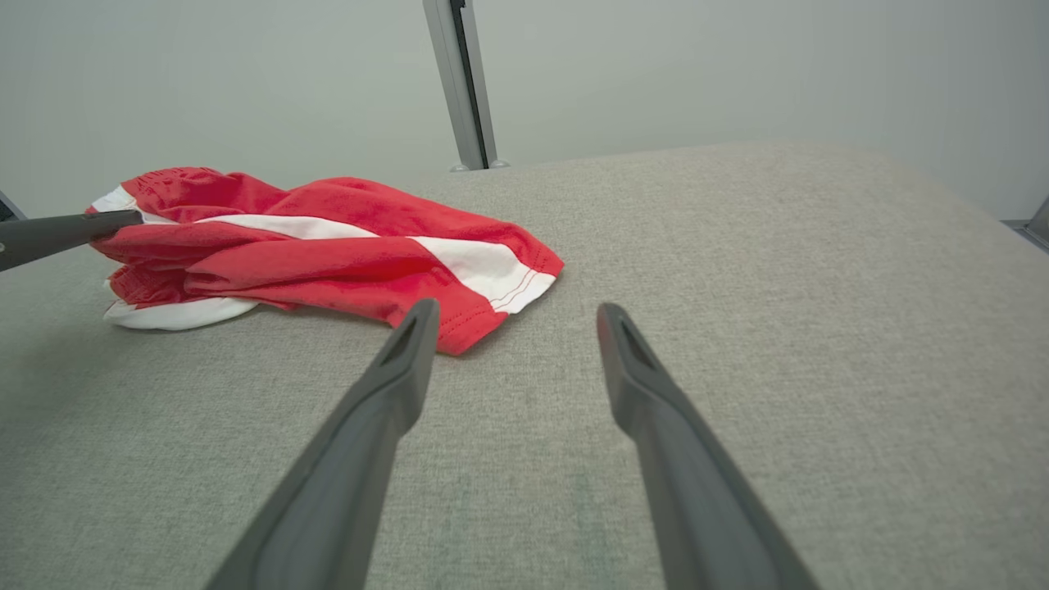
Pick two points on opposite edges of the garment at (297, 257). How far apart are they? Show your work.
Physical size ~ 26.1 cm
Edges: (98, 241), (554, 278)
Size in pixels = sqrt((554 - 98)**2 + (278 - 241)**2) = 457 px
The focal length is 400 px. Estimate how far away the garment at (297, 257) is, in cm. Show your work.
Distance from the camera = focal length * physical size / size in pixels = 400 * 26.1 / 457 = 22.8 cm
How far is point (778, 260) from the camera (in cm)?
23.5
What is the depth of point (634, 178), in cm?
33.7
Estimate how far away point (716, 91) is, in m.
0.583
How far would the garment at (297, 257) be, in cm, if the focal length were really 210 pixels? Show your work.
Distance from the camera = focal length * physical size / size in pixels = 210 * 26.1 / 457 = 12.0 cm
